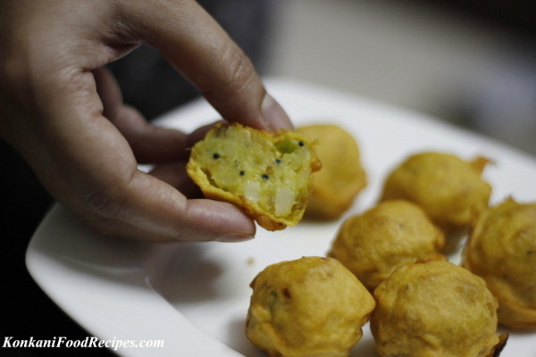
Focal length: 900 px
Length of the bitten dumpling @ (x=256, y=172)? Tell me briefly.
The physical length of the bitten dumpling @ (x=256, y=172) comes to roughly 4cm.
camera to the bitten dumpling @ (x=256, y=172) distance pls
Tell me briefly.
The camera sees the bitten dumpling @ (x=256, y=172) at a depth of 28cm.
